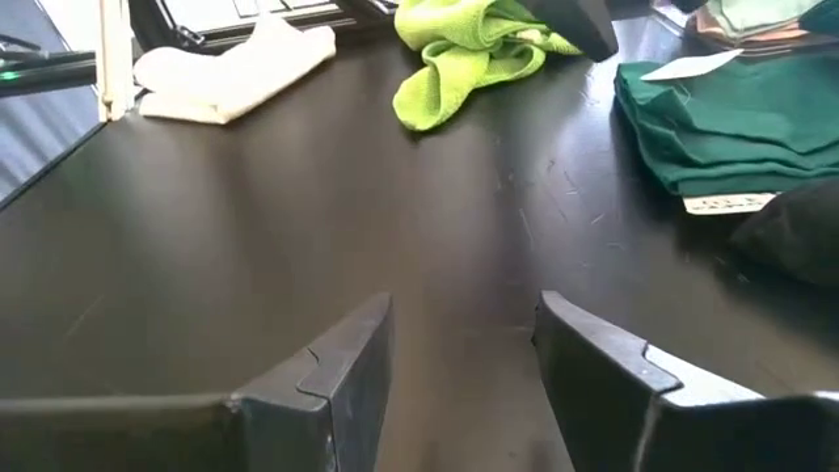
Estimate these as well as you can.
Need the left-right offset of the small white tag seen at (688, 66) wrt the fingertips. 13.1 centimetres to the right.
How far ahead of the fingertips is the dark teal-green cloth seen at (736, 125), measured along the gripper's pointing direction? 10.5 centimetres.
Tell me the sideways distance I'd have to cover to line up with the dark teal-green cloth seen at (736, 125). 13.0 centimetres to the right.
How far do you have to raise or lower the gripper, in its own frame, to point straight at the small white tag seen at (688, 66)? 6.3 centimetres up.
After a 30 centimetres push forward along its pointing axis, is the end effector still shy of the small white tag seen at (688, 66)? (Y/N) N.
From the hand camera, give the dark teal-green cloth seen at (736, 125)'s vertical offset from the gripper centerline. 3.6 centimetres up.
